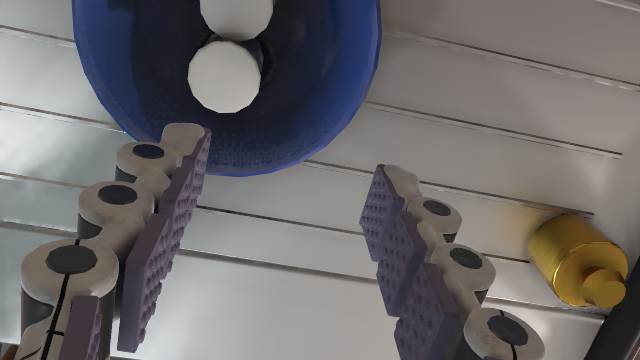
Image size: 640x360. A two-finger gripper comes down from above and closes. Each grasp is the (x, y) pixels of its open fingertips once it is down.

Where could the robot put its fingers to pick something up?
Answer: [[532, 296], [623, 223]]

